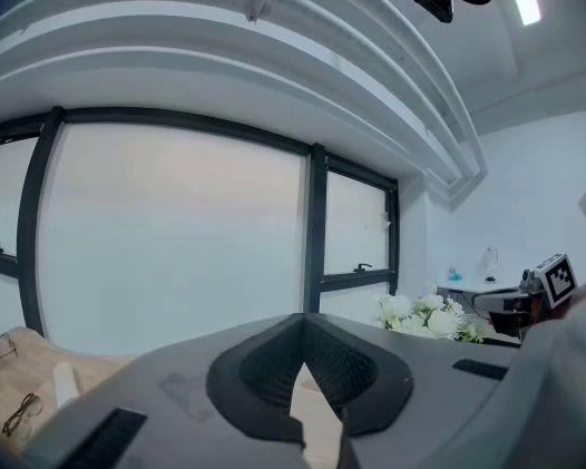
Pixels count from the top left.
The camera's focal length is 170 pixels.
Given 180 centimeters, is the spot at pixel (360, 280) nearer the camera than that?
Yes.

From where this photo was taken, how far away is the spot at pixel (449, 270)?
163.3 centimeters.

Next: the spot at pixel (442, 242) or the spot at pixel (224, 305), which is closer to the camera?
The spot at pixel (224, 305).

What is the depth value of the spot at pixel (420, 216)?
118.1 centimeters.

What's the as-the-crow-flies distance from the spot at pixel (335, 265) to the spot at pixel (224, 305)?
71.7 centimeters.

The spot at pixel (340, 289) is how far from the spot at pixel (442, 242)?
143.9 centimeters.

